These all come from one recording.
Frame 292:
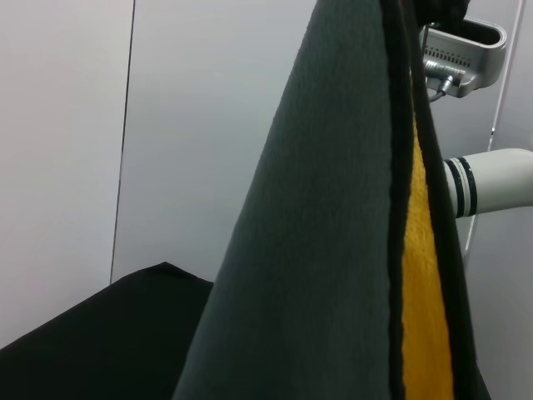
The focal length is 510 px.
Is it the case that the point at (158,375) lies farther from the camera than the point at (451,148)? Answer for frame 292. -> no
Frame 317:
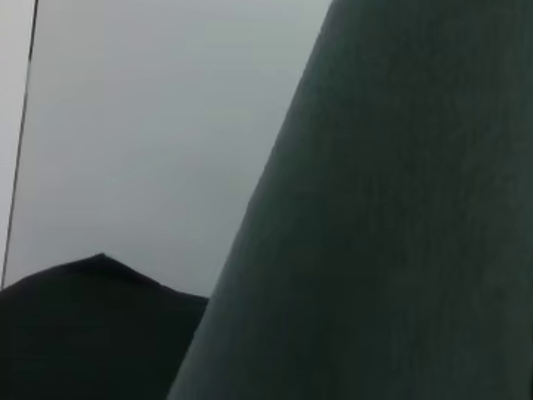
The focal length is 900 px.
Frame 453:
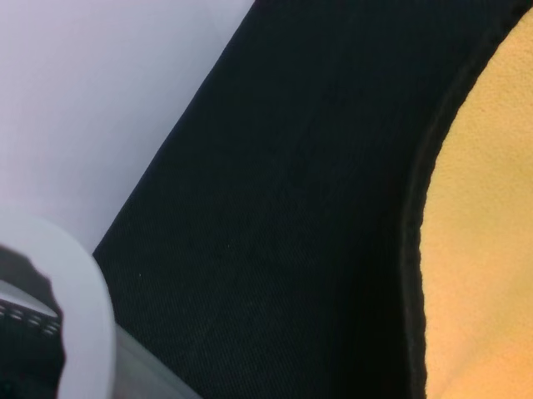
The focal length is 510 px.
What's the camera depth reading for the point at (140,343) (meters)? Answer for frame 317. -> 0.794
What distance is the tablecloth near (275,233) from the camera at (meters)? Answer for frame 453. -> 0.338
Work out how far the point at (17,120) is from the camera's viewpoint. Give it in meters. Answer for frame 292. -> 0.601
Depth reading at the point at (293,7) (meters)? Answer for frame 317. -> 0.846
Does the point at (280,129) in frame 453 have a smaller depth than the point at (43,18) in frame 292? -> yes
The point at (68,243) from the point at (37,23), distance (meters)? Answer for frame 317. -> 0.220
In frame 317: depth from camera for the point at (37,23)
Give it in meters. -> 0.864
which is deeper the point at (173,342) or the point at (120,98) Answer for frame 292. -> point at (120,98)
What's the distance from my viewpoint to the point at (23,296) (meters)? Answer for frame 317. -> 0.851
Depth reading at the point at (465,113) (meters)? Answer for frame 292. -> 1.385
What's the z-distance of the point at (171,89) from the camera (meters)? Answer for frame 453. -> 0.426
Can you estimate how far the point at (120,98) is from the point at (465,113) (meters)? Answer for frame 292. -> 0.958
